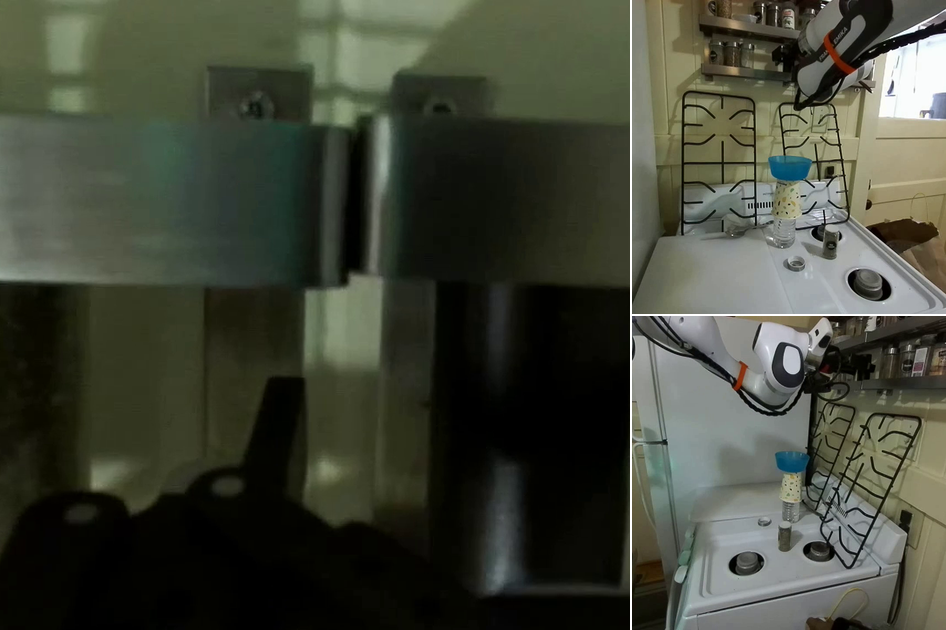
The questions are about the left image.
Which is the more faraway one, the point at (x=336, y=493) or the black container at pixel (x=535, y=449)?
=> The point at (x=336, y=493) is further away.
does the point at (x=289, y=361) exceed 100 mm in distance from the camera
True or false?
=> True.
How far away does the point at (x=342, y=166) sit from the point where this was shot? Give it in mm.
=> The camera is 124 mm from the point at (x=342, y=166).
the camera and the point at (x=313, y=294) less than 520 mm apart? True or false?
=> True.
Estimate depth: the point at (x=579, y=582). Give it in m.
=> 0.153 m from the camera.
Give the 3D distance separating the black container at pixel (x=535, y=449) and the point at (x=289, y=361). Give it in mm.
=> Just about 83 mm.
